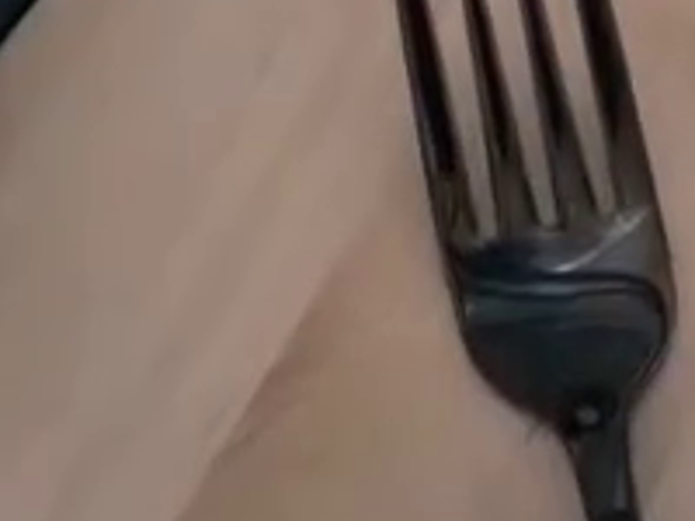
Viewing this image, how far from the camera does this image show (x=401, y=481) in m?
0.115

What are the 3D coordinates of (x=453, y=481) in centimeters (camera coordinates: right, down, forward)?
(1.1, 2.2, 11.4)

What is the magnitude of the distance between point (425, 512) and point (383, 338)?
0.019m

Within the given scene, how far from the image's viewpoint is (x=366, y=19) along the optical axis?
13.9cm

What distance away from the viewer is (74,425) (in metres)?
0.127

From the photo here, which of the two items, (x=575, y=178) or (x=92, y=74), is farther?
(x=92, y=74)

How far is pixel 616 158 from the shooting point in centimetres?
11.8

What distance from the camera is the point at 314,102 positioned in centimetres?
13.6

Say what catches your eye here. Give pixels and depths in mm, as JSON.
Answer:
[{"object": "tines", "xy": [557, 133], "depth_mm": 122}]

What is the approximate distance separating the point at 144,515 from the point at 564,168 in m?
0.056

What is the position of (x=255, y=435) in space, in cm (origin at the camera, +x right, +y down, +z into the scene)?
(-0.9, 1.8, 12.1)

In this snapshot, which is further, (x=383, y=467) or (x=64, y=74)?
(x=64, y=74)

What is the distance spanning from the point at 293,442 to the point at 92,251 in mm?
33

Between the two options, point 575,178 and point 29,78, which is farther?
point 29,78

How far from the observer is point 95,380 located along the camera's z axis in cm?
12.8

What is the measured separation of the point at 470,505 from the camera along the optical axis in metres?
0.112

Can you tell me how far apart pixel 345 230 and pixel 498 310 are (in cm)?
2.2

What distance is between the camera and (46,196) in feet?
0.456
